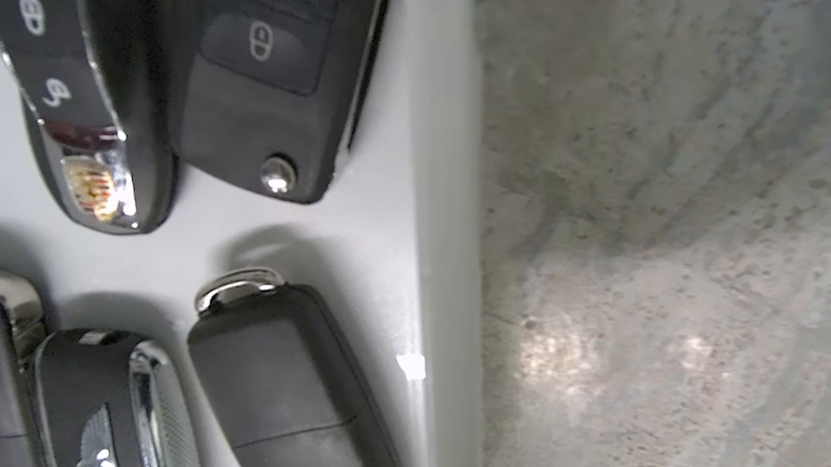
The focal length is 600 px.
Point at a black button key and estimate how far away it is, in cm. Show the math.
Location: (254, 39)
Opposite edges: (204, 22), (320, 63)
Size in the image = sqrt((320 - 204)**2 + (63 - 22)**2) = 123 px
Physical size ~ 2.0 cm
Depth = focal length * physical size / size in the image = 600 * 2.0 / 123 = 9.8 cm
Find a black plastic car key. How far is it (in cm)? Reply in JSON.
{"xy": [106, 386], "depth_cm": 13.2}
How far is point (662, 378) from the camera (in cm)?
13.5
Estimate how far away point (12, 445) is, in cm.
14.3
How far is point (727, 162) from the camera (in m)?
0.12
